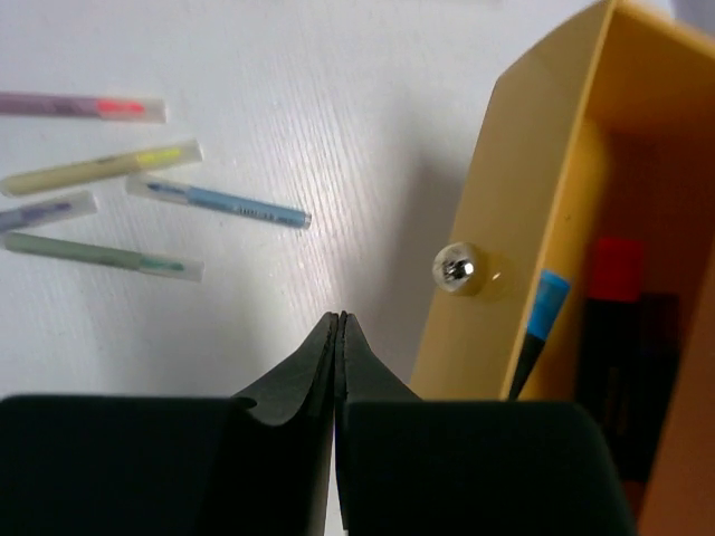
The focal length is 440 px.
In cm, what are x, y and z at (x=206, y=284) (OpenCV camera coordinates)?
(-10.2, 0.6, 29.3)

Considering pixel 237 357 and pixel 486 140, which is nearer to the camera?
pixel 486 140

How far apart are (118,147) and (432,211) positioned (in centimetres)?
21.7

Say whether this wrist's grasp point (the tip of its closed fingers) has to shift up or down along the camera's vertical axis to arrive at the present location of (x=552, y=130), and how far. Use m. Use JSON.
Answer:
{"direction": "up", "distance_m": 0.071}

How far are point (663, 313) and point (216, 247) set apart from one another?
0.265 meters

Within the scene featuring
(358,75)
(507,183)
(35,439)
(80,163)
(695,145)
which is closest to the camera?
(35,439)

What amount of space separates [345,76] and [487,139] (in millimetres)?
139

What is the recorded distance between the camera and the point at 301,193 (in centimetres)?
30.5

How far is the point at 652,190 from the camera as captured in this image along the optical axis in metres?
0.237

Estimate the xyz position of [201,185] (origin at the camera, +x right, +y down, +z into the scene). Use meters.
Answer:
(-0.104, -0.059, 0.290)

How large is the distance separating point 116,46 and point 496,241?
0.269 m

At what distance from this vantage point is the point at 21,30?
26.7 centimetres

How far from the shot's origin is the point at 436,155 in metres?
0.324

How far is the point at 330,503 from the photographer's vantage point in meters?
0.066

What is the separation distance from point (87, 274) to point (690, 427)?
32.1 centimetres

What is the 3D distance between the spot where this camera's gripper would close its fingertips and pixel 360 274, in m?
0.166

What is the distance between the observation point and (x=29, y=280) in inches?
10.65

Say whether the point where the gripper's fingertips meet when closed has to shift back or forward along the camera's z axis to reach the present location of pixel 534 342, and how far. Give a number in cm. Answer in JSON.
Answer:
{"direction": "forward", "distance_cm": 6.4}

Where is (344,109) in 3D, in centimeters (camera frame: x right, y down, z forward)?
(-0.9, -11.7, 31.0)

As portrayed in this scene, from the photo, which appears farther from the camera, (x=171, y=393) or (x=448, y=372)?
(x=171, y=393)

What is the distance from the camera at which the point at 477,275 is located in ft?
0.580

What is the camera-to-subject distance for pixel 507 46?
335 mm

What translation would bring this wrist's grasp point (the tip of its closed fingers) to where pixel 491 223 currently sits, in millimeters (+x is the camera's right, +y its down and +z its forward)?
(63, -38, 37)

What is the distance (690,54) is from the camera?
172 mm

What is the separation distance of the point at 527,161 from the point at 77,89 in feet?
0.899

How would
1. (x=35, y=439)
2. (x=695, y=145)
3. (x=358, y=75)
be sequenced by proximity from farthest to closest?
(x=358, y=75)
(x=695, y=145)
(x=35, y=439)
